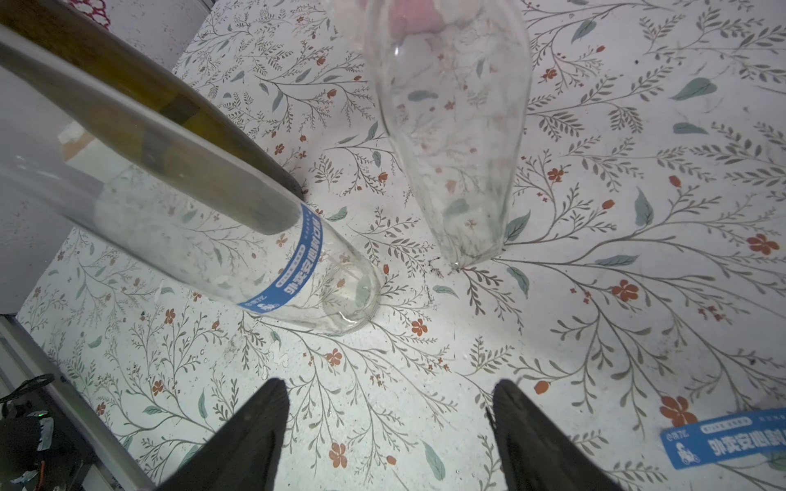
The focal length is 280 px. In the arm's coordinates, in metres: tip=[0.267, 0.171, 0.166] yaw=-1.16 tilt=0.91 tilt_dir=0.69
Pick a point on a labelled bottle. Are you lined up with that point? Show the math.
Labelled bottle: pixel (83, 36)
Where the gripper would land, going straight down: (453, 379)
Gap right in the image ≈ -0.184 m
Gap up in the image ≈ 0.184 m
Image right, in the arm's axes = (cos(yaw), sin(yaw)) = (cos(-1.16), sin(-1.16)) = (0.399, -0.917)
Image up, in the arm's axes = (-sin(yaw), cos(yaw)) = (0.917, 0.399)
Move = gap right × image right + gap up × image up = -0.184 × (0.399, -0.917) + 0.184 × (0.917, 0.399) = (0.095, 0.242) m
New position = tip + move = (0.267, 0.171) + (0.095, 0.242) = (0.362, 0.413) m
Length of the move = √(0.095² + 0.242²) = 0.260 m
Lined up (within 0.02 m)? 0.260 ≥ 0.02, so no
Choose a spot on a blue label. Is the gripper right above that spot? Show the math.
Blue label: pixel (299, 270)
Where the gripper would land, going straight down: (453, 379)
Gap right in the image ≈ -0.068 m
Gap up in the image ≈ 0.058 m
Image right, in the arm's axes = (cos(yaw), sin(yaw)) = (cos(-1.16), sin(-1.16)) = (0.399, -0.917)
Image up, in the arm's axes = (-sin(yaw), cos(yaw)) = (0.917, 0.399)
Move = gap right × image right + gap up × image up = -0.068 × (0.399, -0.917) + 0.058 × (0.917, 0.399) = (0.026, 0.085) m
New position = tip + move = (0.267, 0.171) + (0.026, 0.085) = (0.293, 0.256) m
Length of the move = √(0.026² + 0.085²) = 0.089 m
Lined up (within 0.02 m)? 0.089 ≥ 0.02, so no
